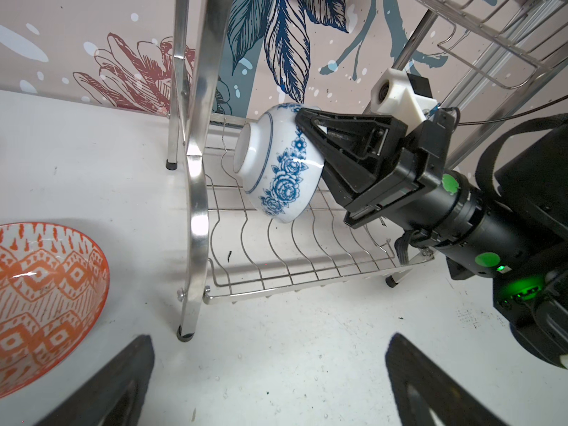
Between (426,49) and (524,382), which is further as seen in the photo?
(426,49)

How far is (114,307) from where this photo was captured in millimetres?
219

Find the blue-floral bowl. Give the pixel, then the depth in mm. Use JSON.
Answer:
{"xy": [277, 173], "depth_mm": 202}

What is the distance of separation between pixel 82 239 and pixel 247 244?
0.180 m

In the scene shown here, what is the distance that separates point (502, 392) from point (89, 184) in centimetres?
60.0

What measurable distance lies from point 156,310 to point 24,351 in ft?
0.304

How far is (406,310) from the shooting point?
0.371 m

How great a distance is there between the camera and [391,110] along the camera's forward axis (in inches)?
9.50

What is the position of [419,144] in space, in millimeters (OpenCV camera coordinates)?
(89, -42, 164)

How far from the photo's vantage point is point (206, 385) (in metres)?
0.215

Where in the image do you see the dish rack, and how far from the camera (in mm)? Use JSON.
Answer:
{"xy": [196, 206], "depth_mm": 147}

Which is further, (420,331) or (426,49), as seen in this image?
(426,49)

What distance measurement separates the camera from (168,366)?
0.691 ft

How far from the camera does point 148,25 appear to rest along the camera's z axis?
36.2 cm

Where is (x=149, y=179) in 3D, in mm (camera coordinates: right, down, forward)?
(-190, -44, 324)

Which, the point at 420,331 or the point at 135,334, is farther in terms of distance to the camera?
the point at 420,331

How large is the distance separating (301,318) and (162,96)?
43.7 cm

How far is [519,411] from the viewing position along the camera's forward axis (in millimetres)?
343

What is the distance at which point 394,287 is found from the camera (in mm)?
391
